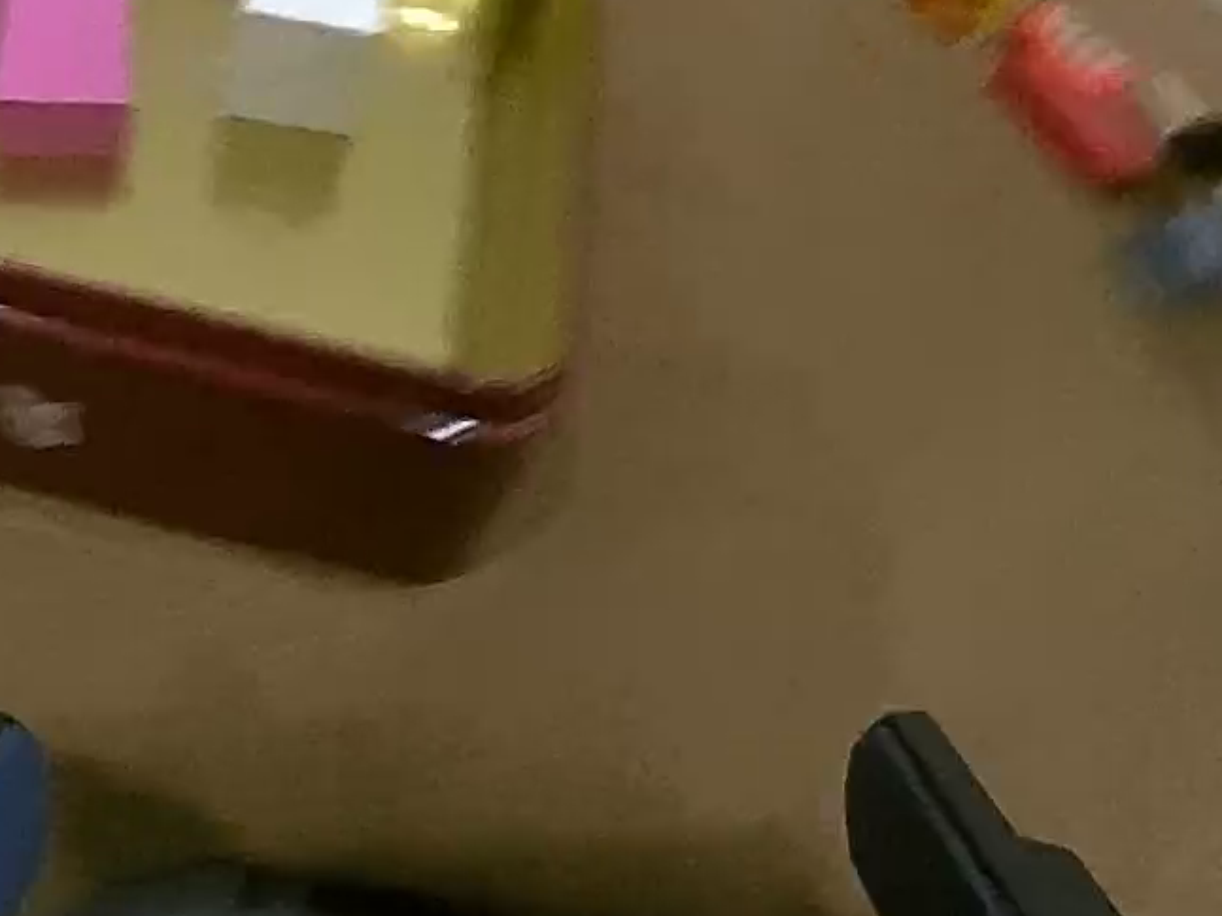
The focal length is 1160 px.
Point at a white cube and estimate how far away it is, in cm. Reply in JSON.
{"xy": [316, 12], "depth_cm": 25.0}
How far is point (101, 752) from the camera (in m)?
0.184
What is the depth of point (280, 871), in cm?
18.1
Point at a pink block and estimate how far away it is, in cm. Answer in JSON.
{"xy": [53, 87], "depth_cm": 23.3}
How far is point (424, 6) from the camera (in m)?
0.305
